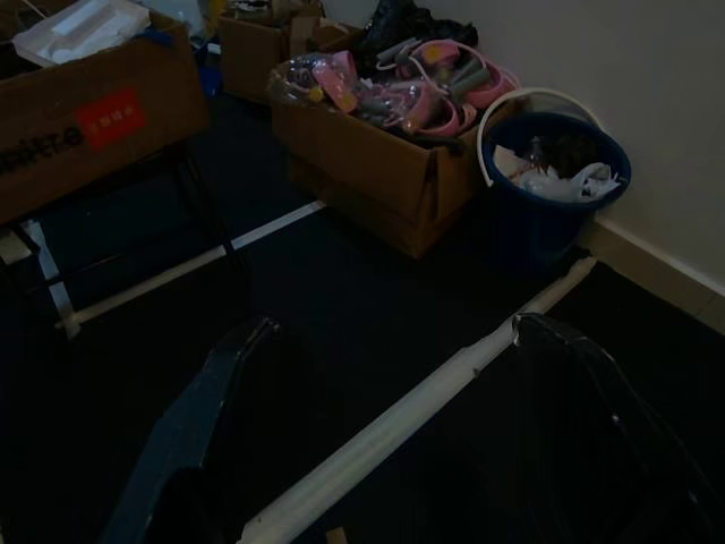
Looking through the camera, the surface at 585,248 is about 1134 mm away.
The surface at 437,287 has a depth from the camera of 1065 mm.
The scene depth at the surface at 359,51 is 1161 mm.
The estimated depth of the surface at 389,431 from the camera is 849 mm.
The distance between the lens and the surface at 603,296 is 1038 mm.
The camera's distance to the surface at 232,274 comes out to 1120 mm.
